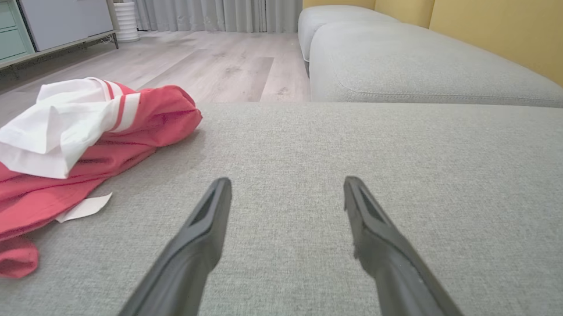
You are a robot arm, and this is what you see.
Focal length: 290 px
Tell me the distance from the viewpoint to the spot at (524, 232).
About 19.1 centimeters.
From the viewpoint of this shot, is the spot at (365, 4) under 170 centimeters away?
No.
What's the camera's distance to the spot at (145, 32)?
About 349.0 centimeters.
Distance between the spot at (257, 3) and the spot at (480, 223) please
About 367.5 centimeters.
